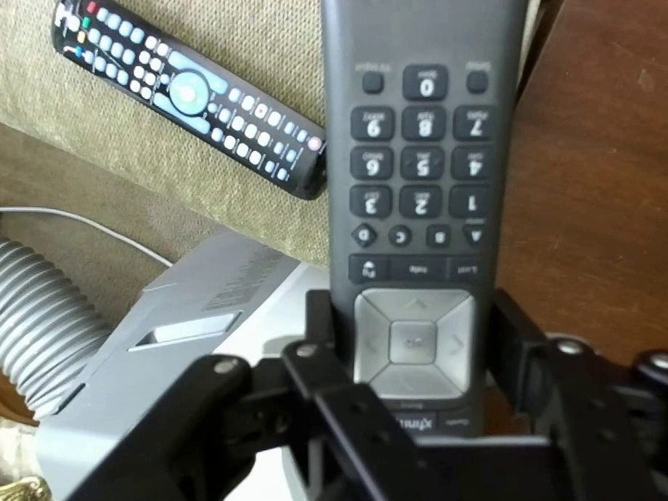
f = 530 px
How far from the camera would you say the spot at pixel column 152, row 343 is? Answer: about 54.5 cm
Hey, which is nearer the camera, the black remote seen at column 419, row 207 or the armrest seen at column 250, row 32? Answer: the black remote
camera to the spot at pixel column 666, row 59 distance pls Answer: about 43.3 cm
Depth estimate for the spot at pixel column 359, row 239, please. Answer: about 14.5 cm
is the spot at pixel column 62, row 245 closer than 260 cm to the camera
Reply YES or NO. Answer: YES
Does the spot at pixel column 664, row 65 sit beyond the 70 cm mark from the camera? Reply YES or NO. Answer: NO
